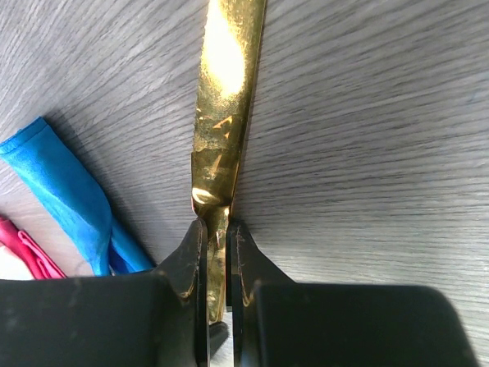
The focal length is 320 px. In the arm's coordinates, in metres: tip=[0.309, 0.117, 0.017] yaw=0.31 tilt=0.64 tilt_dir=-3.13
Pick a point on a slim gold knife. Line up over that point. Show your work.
Slim gold knife: pixel (234, 22)
Where the gripper would land: (223, 228)
Error right in the image ≈ 0.004 m
Error up in the image ≈ 0.088 m
Image right, in the arm's axes = (cos(yaw), sin(yaw)) = (cos(0.31), sin(0.31)) = (0.952, 0.305)
Image up, in the arm's axes = (-sin(yaw), cos(yaw)) = (-0.305, 0.952)
Move = error right × image right + error up × image up = 0.004 × (0.952, 0.305) + 0.088 × (-0.305, 0.952) = (-0.023, 0.085) m
New position = tip + move = (0.309, 0.117) + (-0.023, 0.085) = (0.286, 0.202) m
Length of the move = √((-0.023)² + 0.085²) = 0.088 m
Lined up already (within 0.02 m)? 0.088 ≥ 0.02, so no
